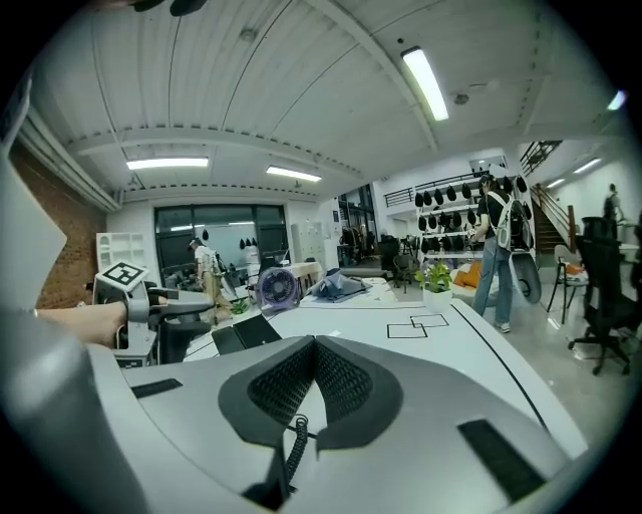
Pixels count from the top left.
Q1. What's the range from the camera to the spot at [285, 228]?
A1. 15.8 ft

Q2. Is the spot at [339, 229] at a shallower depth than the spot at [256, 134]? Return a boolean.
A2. false

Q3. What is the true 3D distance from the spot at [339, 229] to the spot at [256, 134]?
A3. 13.6 ft

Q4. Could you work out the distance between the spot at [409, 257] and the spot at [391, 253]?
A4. 1.5 ft

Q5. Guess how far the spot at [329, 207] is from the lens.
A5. 18.3 ft

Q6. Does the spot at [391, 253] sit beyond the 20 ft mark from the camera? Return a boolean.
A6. false

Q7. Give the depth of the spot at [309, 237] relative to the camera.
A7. 14.6 ft

